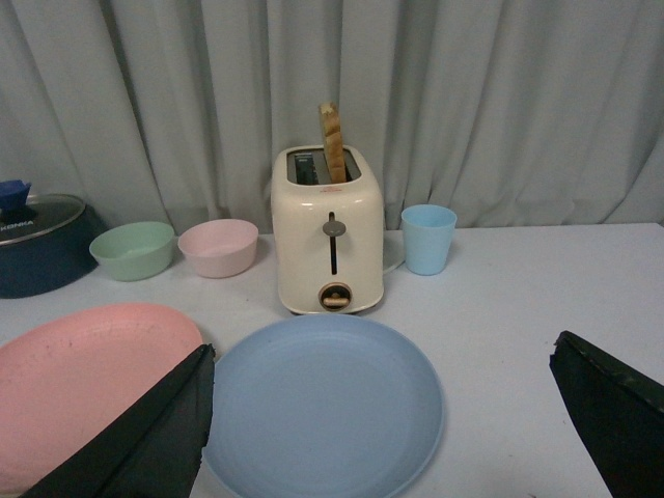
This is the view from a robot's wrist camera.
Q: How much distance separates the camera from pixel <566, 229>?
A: 71.9 centimeters
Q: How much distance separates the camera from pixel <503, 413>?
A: 38.6 centimeters
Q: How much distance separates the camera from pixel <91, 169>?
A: 61.2 centimeters
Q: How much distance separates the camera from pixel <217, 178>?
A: 64.3 centimeters
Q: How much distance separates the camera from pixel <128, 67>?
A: 55.5 centimeters
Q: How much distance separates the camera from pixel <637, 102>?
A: 59.2 centimeters
